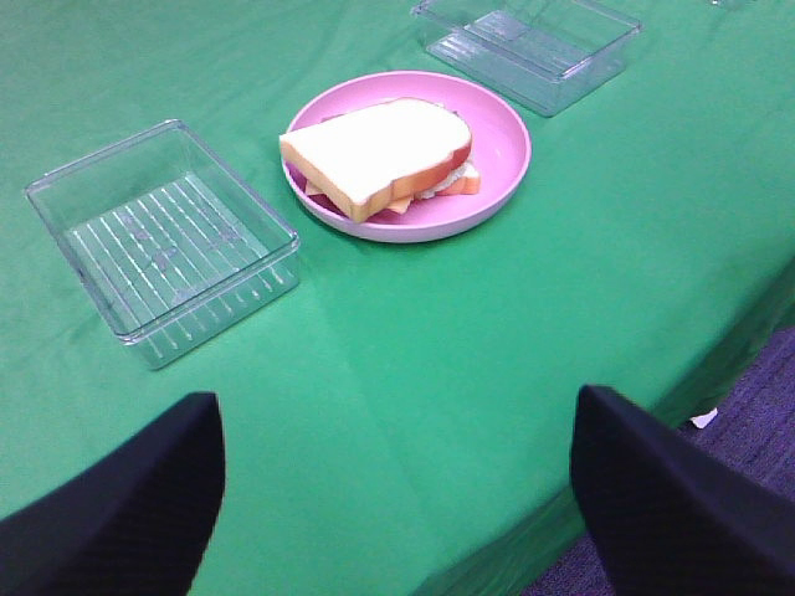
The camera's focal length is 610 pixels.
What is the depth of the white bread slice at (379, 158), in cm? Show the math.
Real size ≈ 13.6 cm
Opposite edges: (311, 181), (468, 130)
Apparent size = √((468 - 311)² + (181 - 130)²) = 165 px
Depth = focal length × real size / apparent size = 610 × 13.6 / 165 = 50.3 cm
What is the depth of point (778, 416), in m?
1.164
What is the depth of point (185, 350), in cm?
42.4
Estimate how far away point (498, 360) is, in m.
0.417
